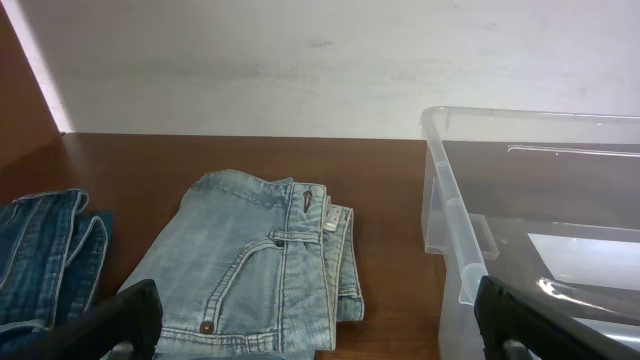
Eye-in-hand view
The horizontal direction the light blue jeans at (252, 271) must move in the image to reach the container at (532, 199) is right.
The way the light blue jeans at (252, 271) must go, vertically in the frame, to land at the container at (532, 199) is up.
